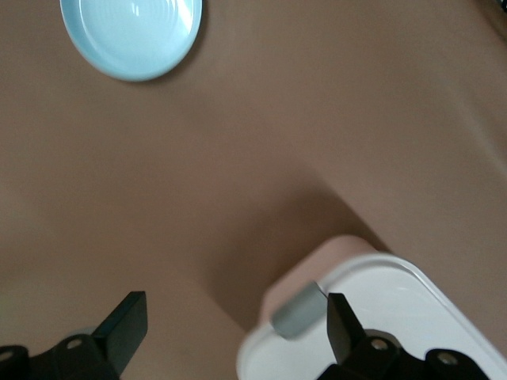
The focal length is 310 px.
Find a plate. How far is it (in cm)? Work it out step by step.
Pixel: (132, 39)
Edges: (71, 40), (194, 40)
Apparent size = 194 - 71 = 123 px
True size ≈ 16.6 cm
Distance = focal length × true size / apparent size = 310 × 16.6 / 123 = 41.8 cm
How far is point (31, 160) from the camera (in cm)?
45.8
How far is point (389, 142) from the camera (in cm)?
42.8
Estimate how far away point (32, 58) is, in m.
0.43
